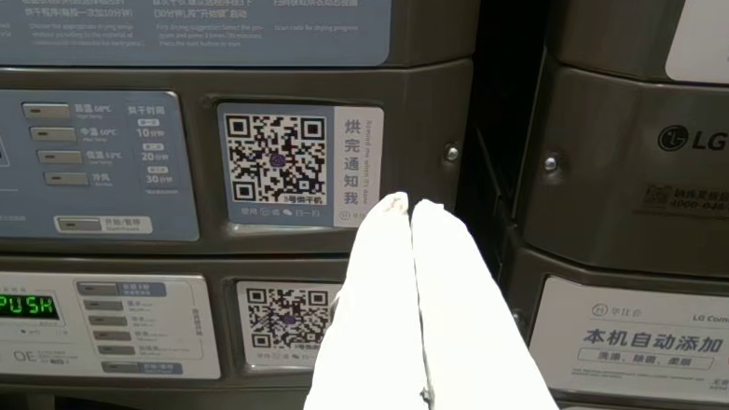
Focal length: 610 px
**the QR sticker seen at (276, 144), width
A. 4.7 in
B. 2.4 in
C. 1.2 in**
B

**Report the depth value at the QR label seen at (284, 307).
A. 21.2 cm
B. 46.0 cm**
B

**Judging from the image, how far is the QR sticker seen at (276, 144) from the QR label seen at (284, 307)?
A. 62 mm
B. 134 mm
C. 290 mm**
B

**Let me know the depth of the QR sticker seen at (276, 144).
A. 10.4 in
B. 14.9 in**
B

